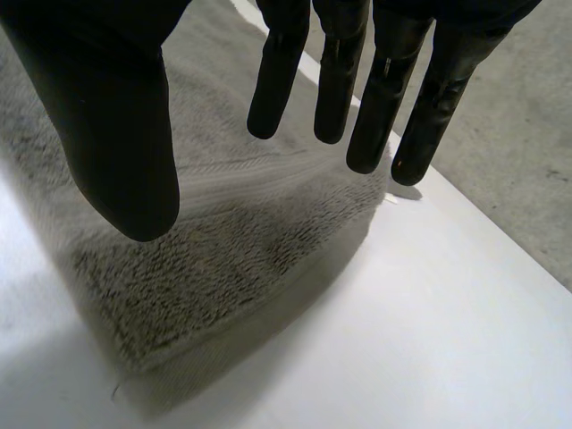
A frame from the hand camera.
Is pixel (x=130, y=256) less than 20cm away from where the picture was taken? Yes
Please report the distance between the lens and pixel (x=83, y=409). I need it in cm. 10.5cm
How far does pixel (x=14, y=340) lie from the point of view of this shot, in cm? 10.8cm
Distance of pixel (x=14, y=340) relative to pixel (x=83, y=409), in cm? 3.1cm
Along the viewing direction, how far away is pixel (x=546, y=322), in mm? 366mm
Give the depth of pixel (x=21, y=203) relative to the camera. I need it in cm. 13.8cm
